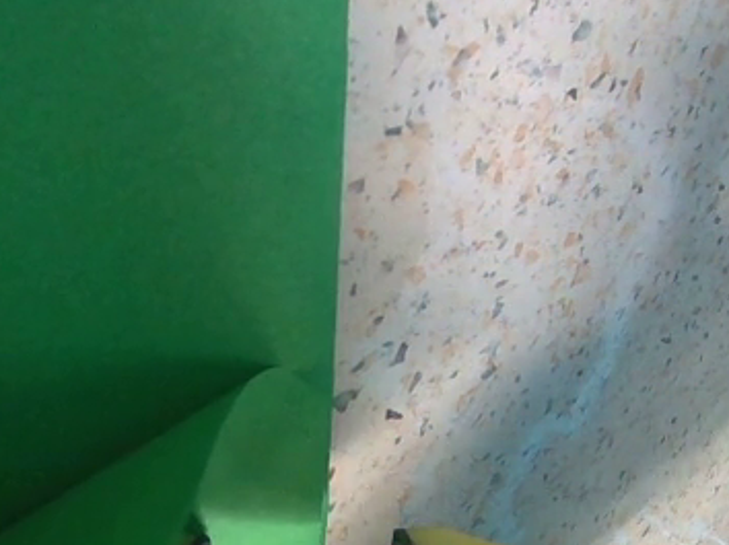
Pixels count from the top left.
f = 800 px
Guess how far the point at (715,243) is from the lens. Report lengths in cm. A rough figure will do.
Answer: about 17 centimeters
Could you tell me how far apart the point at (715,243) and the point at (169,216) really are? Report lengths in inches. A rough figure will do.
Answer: about 5 inches
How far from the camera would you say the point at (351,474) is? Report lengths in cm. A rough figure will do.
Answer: about 11 centimeters
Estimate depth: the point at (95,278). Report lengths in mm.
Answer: about 64 millimeters
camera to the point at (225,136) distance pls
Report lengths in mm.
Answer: about 68 millimeters
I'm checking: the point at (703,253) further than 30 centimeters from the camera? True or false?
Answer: false
